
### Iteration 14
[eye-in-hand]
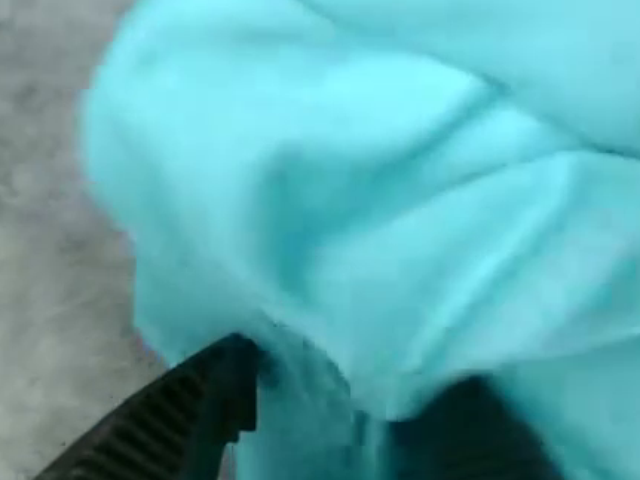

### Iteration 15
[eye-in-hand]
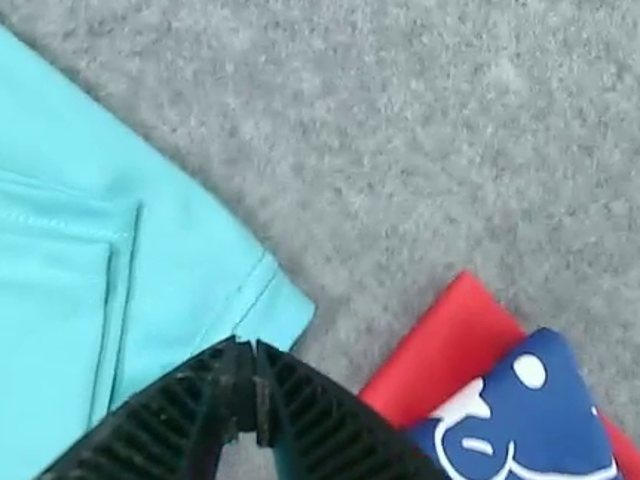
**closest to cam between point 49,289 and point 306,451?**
point 306,451

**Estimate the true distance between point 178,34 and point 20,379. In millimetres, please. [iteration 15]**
120

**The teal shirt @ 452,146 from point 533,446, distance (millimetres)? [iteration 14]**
48

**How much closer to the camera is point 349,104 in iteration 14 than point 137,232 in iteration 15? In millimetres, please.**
102

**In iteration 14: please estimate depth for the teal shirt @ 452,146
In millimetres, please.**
111

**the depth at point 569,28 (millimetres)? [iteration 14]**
106

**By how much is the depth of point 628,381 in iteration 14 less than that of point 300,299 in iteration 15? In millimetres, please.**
102

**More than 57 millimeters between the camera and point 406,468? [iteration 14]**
yes

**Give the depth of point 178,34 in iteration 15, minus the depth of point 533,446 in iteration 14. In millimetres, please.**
117

